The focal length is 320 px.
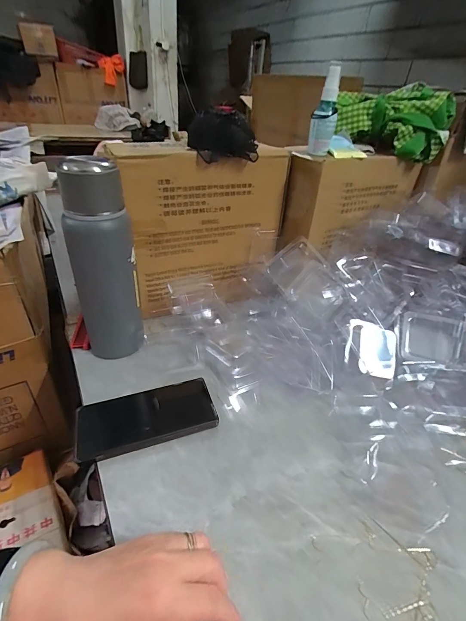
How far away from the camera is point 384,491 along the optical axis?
0.349 meters

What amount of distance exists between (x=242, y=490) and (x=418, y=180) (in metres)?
0.658

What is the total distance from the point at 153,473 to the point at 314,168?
48.9cm

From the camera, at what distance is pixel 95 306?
52.0 cm

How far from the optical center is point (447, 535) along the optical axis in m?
0.317

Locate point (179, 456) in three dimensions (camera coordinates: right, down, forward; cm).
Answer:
(-6.2, 16.8, 36.7)

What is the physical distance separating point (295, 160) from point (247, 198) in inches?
4.04

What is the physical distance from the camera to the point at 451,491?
35.6cm

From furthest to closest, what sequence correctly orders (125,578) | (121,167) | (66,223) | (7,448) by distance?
(7,448) → (121,167) → (66,223) → (125,578)

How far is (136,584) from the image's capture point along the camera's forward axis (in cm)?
21.4

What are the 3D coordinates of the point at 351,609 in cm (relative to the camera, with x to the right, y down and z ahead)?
(10.0, 25.2, 26.7)

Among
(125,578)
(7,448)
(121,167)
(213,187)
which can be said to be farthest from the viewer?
(7,448)

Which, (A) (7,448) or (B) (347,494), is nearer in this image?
(B) (347,494)

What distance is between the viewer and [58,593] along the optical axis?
0.689ft

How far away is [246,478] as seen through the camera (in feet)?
1.141

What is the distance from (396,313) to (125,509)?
1.521 feet

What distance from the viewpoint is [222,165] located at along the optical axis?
47.9 cm

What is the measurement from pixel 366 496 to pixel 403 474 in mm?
60

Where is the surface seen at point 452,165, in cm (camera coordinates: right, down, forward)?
(42.6, -28.2, 61.6)

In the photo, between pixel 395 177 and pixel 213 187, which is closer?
pixel 213 187

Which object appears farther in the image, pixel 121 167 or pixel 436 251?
pixel 436 251

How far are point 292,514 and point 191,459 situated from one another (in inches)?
4.81

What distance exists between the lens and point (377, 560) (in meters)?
0.297
